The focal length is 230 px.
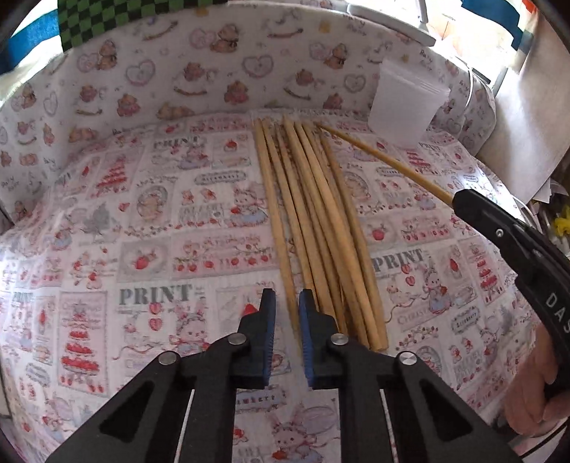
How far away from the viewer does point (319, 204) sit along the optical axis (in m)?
0.162

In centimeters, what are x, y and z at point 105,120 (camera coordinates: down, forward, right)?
(-13.5, 18.4, -21.5)

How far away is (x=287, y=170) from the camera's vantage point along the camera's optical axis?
0.192 meters

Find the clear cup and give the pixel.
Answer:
(405, 109)

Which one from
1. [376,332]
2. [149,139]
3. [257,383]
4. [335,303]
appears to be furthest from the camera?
[149,139]

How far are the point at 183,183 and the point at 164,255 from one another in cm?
6.7

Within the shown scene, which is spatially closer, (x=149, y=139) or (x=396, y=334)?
(x=396, y=334)

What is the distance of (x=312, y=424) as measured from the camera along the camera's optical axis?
0.292ft

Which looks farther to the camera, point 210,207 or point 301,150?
point 301,150

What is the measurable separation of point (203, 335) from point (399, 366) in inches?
3.97

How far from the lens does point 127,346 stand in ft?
0.324

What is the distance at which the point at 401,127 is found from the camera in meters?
0.233

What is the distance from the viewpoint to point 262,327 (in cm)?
8.9

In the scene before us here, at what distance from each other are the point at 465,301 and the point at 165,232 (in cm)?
24.7

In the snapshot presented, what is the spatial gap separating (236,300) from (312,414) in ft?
0.265

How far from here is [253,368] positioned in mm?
66

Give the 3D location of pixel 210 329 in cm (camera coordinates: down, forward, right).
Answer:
(5.6, 11.5, -4.2)

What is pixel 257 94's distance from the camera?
0.236 meters
